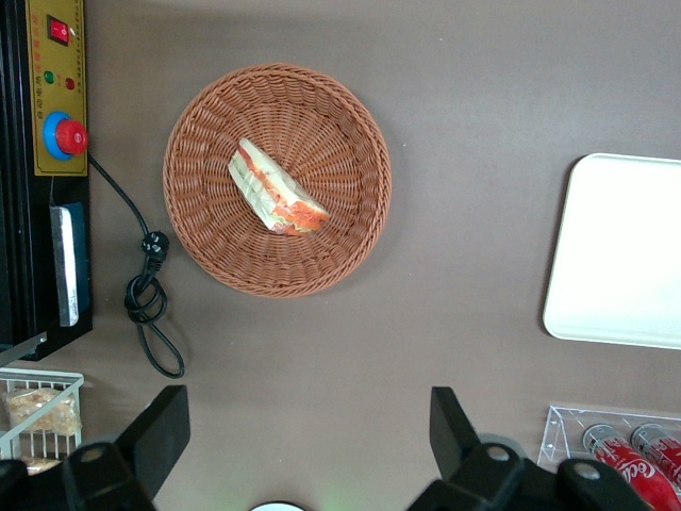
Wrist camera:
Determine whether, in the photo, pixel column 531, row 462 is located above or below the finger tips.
below

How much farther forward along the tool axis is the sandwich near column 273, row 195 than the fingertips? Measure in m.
0.315 m

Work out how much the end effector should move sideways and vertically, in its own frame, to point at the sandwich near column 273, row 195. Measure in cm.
6.4 cm left, then 7.5 cm up

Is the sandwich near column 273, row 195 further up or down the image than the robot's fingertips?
up

